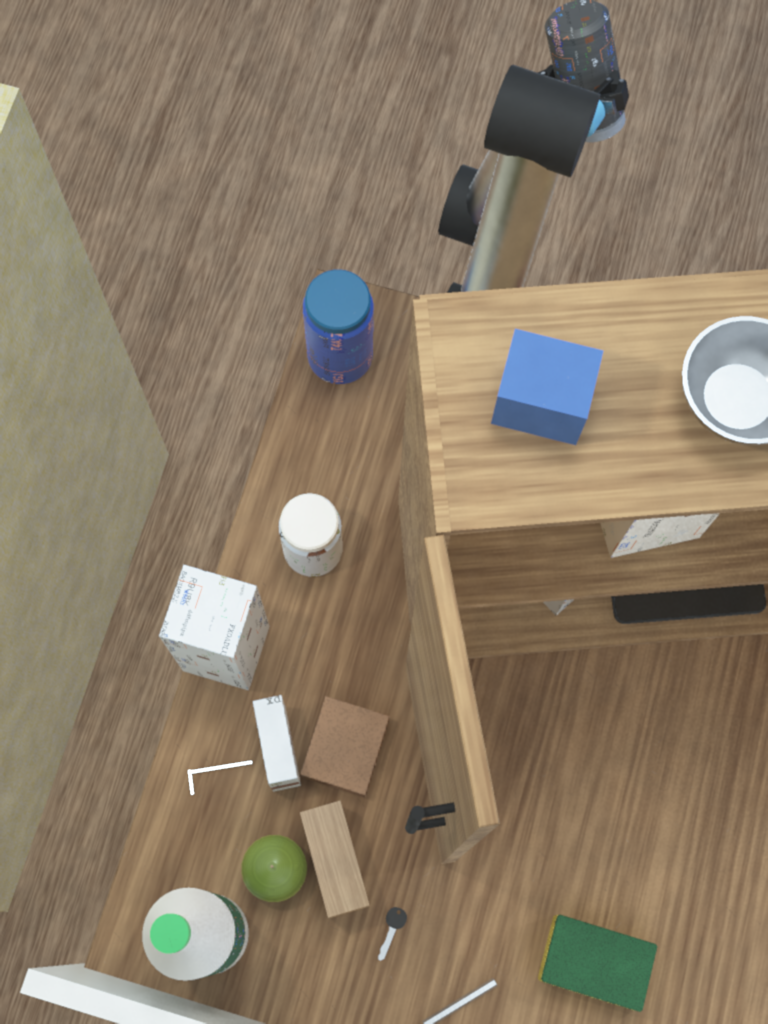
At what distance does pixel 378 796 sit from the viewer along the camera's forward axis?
4.728ft

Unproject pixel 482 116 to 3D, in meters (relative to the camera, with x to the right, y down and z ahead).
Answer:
(0.187, -0.752, 2.724)

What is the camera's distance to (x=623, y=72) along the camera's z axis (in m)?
2.75

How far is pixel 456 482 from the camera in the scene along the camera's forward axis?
3.314ft

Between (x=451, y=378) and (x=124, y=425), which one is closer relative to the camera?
(x=451, y=378)

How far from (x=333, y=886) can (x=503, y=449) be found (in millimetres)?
539

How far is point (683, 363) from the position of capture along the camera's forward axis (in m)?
1.04

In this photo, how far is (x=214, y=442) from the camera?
2532 millimetres

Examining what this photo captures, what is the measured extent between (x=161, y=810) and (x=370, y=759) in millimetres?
216

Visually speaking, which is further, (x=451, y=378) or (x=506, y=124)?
(x=506, y=124)

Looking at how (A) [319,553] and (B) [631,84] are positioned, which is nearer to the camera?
(A) [319,553]

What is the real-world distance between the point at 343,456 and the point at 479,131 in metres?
1.36

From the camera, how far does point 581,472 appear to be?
1013 millimetres

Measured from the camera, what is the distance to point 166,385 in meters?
2.56

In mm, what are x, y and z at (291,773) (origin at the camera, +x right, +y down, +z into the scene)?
(-89, 251, 1373)

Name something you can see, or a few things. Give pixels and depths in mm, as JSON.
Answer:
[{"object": "jar", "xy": [584, 53], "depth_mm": 1498}, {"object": "sponge", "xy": [597, 962], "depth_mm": 1365}]

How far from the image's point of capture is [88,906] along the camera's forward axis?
230.5 centimetres

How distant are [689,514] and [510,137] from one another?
39.0 cm
